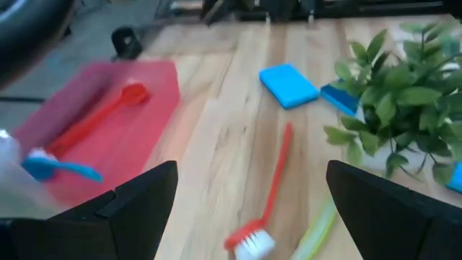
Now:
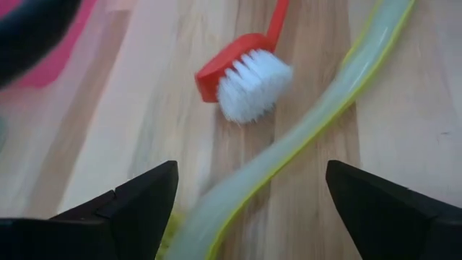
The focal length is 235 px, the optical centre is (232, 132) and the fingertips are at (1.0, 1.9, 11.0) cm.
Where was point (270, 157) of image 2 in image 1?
out of view
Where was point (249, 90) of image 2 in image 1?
[253, 255]
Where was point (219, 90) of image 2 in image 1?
[237, 251]
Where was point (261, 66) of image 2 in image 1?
[260, 241]
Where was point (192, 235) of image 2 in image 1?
out of view
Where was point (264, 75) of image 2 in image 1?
[261, 248]
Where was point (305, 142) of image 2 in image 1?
out of view
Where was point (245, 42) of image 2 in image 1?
[252, 226]
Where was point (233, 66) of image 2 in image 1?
[245, 239]
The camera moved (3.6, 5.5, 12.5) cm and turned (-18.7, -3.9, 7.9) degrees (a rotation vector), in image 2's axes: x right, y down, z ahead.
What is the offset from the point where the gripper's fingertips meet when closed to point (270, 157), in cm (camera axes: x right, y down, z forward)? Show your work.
Same point in image 1: out of view, so can't triangulate
Depth by eye ≈ 12.1 cm
Right of the camera = (x - centre x) × depth / focal length = (270 - 232) × 12.1 / 235 = 2.0 cm
Down from the camera = (y - centre y) × depth / focal length = (157 - 132) × 12.1 / 235 = 1.3 cm
From the fingertips = (right, down, depth) - fingertips = (2.0, 1.3, 12.1) - (1.0, 1.9, 11.0) = (1.0, -0.6, 1.1) cm
Between the fingers? maybe
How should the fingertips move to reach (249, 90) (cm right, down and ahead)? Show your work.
Same point in image 1: (253, 255)
Lens distortion: small
Corrected for the turn = (253, 255) rotated by (18.7, 3.9, -7.9) degrees = (277, 165)
Parallax in y = 165 - 90 = 75 px
Pixels from centre = 165 - 132 = 33 px
Depth = (focal length × move down - pixels from centre × move ahead) / parallax = (235 × 5.5 - 33 × 12.5) / 75 = (1292.5 - 412.5) / 75 = 880 / 75 = 11.7 cm
Right of the camera = (x - centre x) × depth / focal length = (249 - 232) × 11.7 / 235 = 0.8 cm
Down from the camera = (y - centre y) × depth / focal length = (90 - 132) × 11.7 / 235 = -2.1 cm
From the fingertips = (right, down, depth) - fingertips = (0.8, -2.1, 11.7) - (1.0, 1.9, 11.0) = (-0.2, -4.0, 0.7) cm
Between the fingers? no
